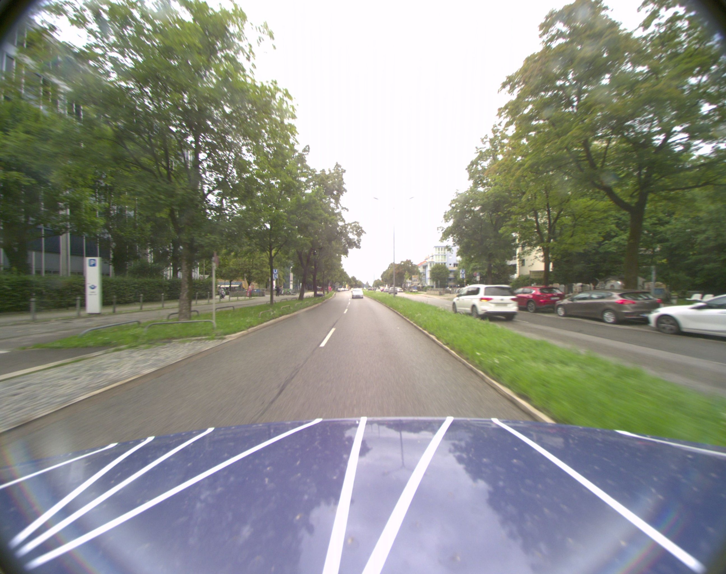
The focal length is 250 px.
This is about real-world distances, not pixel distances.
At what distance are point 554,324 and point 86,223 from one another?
85.1 feet

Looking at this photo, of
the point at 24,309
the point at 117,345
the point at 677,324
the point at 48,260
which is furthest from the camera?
the point at 48,260

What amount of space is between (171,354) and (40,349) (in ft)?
11.1

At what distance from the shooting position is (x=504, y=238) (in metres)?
25.0

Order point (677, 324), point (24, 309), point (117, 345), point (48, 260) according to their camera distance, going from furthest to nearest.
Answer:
1. point (48, 260)
2. point (24, 309)
3. point (677, 324)
4. point (117, 345)

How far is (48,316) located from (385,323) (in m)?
17.3

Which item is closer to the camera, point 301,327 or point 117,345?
point 117,345

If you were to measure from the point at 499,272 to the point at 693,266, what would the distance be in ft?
68.7

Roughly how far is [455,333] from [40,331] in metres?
13.8

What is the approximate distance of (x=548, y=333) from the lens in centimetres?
895

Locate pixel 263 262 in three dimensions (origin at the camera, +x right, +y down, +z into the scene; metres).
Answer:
(-22.20, -5.97, 56.14)

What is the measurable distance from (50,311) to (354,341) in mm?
18683

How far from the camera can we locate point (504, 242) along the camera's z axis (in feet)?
79.4

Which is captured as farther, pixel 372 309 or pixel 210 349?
pixel 372 309

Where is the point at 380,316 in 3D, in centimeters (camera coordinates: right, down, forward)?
(90, 145, 1395)

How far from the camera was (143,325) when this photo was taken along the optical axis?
10.3 metres

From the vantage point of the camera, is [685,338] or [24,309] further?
[24,309]

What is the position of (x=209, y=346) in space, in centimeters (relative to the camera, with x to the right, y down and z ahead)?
(-466, 171, 765)

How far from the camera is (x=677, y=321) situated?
8.30 m

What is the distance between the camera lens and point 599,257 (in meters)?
29.0

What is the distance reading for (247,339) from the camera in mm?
8884

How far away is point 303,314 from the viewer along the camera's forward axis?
17405mm

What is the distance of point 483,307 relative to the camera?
10.9 m
